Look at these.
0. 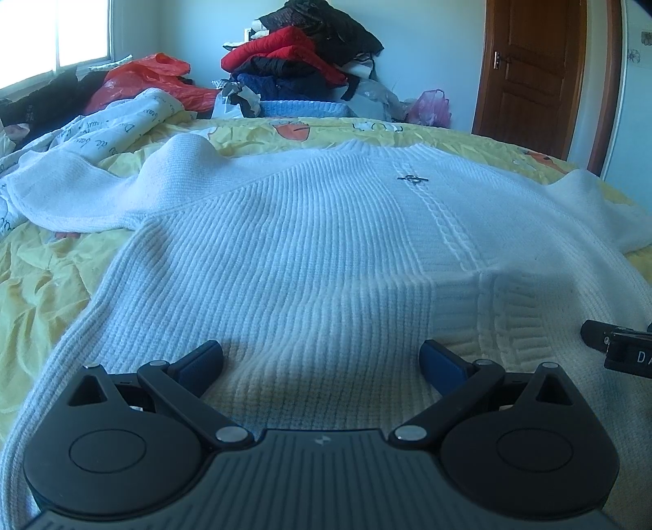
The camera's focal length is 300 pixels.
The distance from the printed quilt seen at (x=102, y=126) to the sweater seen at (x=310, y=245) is 49.6 cm.
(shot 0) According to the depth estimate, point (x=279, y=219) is 21.8 cm from the camera.
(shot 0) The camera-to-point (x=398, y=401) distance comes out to 11.3 cm.
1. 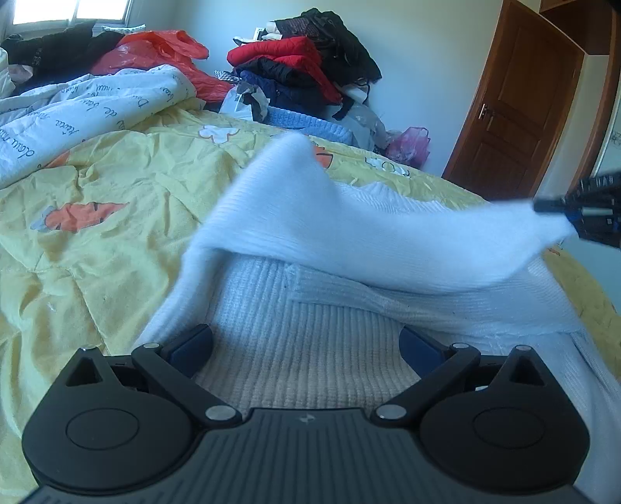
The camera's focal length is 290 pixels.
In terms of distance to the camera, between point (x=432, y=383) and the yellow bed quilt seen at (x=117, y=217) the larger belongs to the yellow bed quilt seen at (x=117, y=217).
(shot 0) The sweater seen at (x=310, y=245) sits 20.0 cm from the camera.
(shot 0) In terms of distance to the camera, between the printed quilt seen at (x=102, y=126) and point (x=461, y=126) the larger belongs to point (x=461, y=126).
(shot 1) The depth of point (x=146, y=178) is 26.1 cm.
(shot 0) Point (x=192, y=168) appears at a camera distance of 27.8 cm.
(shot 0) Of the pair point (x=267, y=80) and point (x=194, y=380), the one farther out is point (x=267, y=80).
